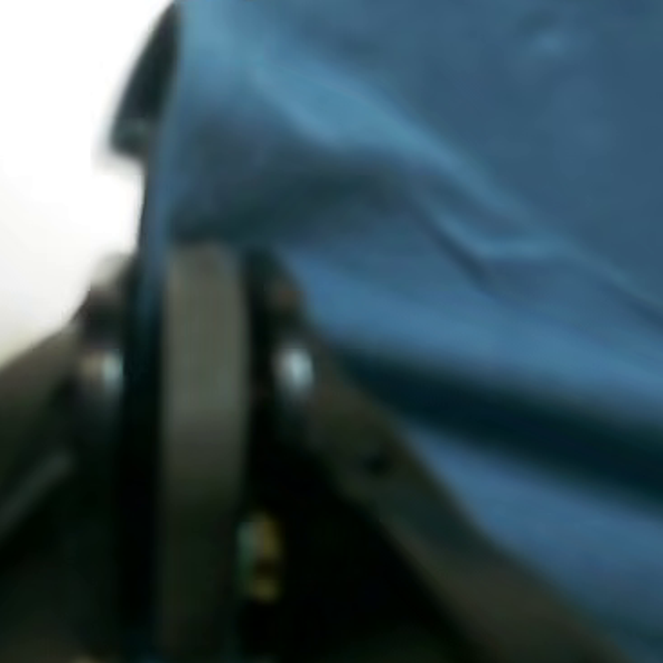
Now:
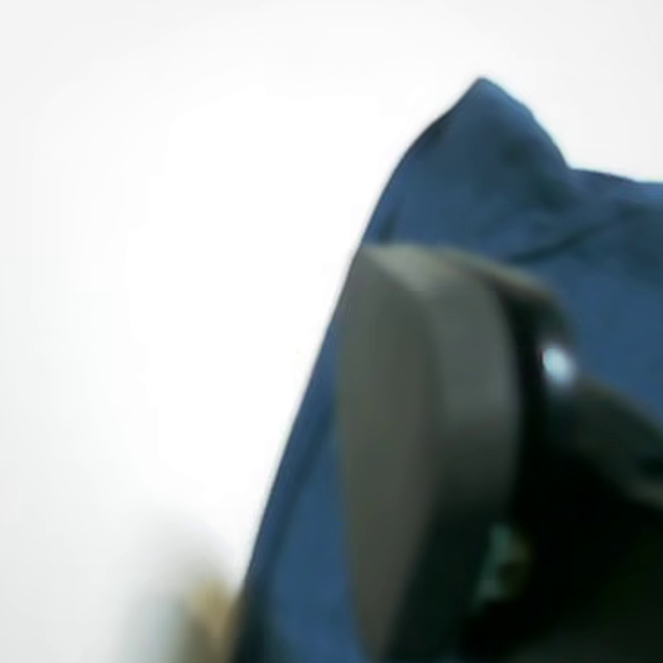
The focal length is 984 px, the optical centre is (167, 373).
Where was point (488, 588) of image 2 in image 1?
on the gripper
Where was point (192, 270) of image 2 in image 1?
out of view
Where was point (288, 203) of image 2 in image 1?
out of view
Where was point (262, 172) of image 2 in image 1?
out of view
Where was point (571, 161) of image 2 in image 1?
out of view
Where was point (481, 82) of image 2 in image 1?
out of view
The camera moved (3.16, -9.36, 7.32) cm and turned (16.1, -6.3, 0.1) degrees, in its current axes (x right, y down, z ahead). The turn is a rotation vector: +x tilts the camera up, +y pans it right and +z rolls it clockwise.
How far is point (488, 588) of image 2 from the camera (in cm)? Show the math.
In image 1: it moves with the camera, so can't triangulate
Depth ≈ 8.8 cm
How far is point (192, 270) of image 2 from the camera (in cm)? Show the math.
In image 1: out of view, so can't triangulate
Depth ≈ 19.5 cm
